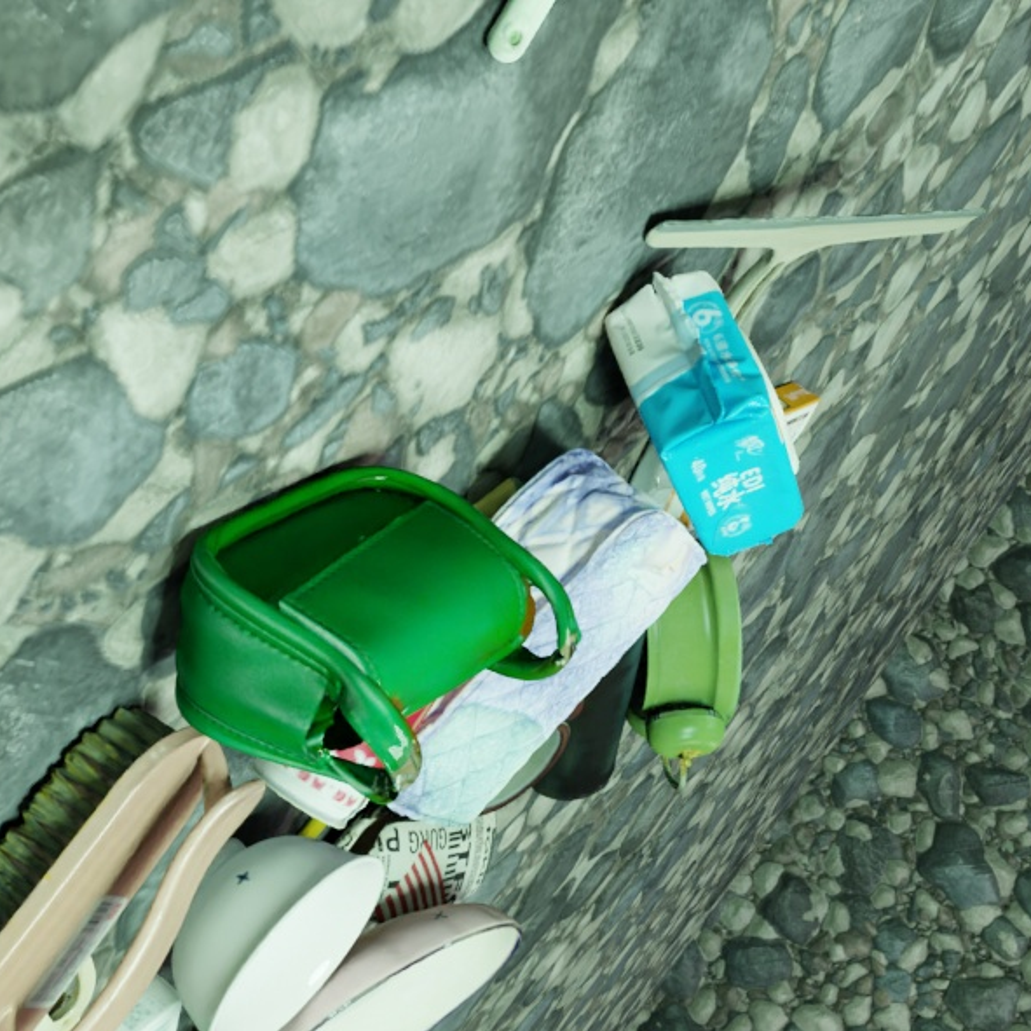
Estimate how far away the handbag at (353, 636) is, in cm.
59.3
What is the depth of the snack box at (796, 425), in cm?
105.7
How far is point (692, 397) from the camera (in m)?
0.75
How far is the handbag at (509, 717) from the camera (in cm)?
77.7
